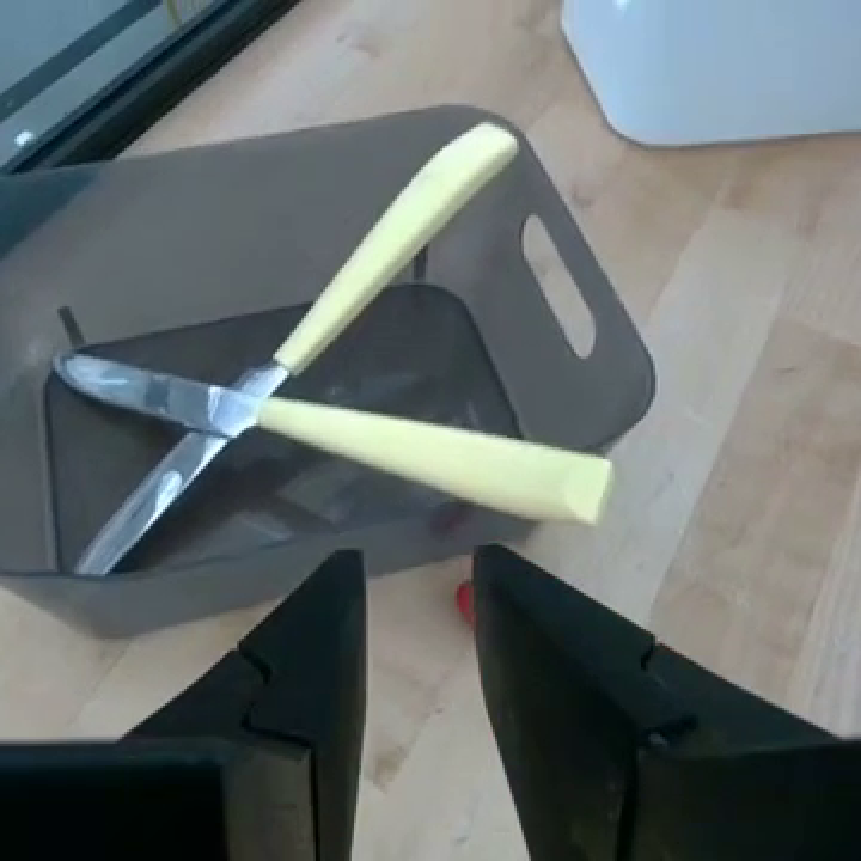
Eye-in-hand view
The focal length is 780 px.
[request] Report the distance the pale-handled knife located at (529, 479) lies ahead of the fingertips along the gripper's heading. Give it in cm.
[reply] I'd say 9.0 cm.
[request] From the jaws, how far left or right is the pale-handled knife located at (529, 479)? Give it in cm.
[reply] Something like 3.9 cm right.
